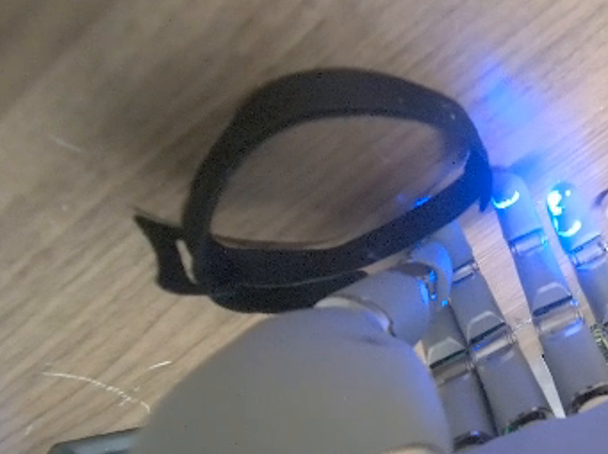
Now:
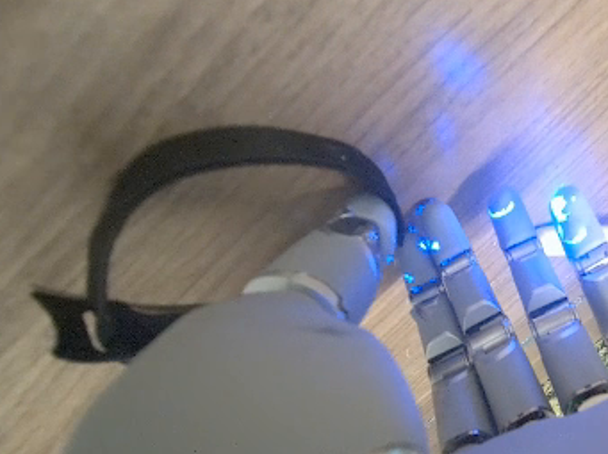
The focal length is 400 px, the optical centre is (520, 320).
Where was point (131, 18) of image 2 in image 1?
out of view
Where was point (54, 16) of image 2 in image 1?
out of view
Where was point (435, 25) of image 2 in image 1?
out of view
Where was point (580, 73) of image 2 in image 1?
out of view
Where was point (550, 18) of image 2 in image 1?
out of view
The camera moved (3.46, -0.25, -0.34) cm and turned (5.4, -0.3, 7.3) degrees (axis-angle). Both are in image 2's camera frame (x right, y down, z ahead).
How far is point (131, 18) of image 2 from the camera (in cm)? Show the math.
Same point in image 1: out of view, so can't triangulate
Estimated depth ≈ 7.6 cm
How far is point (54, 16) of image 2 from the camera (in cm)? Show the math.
Same point in image 1: out of view, so can't triangulate
Estimated depth ≈ 7.0 cm
